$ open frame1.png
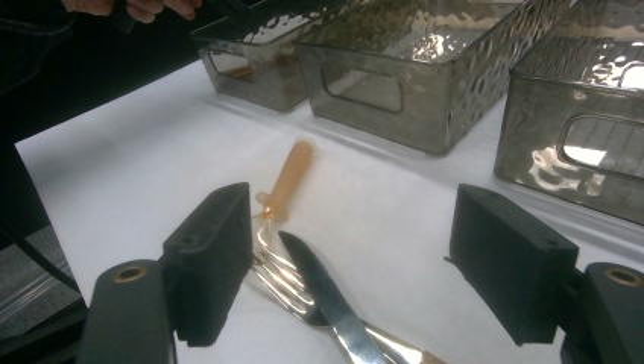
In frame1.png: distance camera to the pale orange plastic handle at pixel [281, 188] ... 10.3 inches
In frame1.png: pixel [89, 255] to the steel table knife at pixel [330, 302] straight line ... 7.9 inches
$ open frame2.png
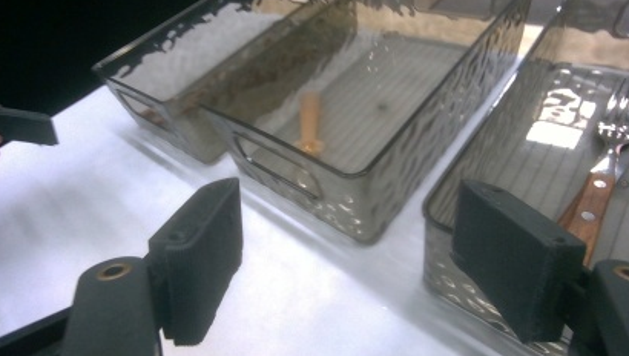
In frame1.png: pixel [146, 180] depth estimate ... 12.5 inches
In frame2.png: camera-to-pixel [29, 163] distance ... 15.4 inches
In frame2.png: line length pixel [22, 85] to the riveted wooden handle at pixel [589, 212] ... 31.3 inches
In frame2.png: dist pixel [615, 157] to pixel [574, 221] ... 3.2 inches
